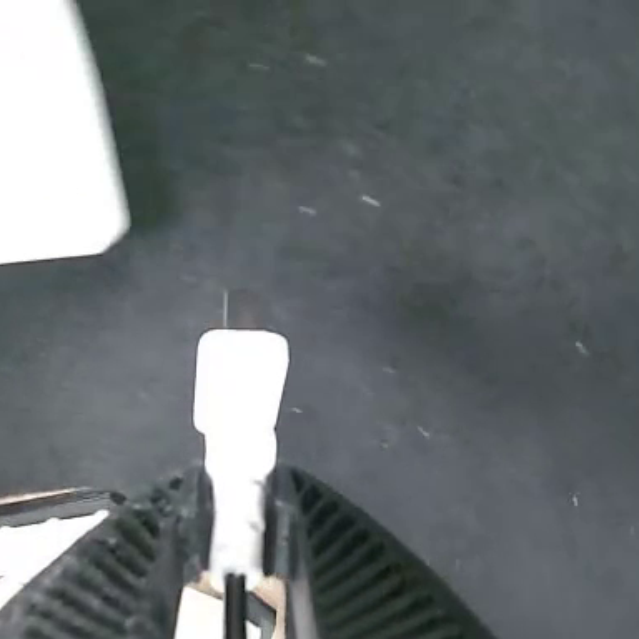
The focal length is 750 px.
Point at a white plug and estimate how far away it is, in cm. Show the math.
Pixel: (235, 403)
Edges: (204, 453), (276, 461)
Size in pixels = √((276 - 204)² + (461 - 453)²) = 72 px
True size ≈ 1.2 cm
Depth = focal length × true size / size in pixels = 750 × 1.2 / 72 = 12.5 cm
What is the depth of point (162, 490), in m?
0.12
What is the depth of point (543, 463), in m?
0.19
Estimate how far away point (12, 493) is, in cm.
21.0
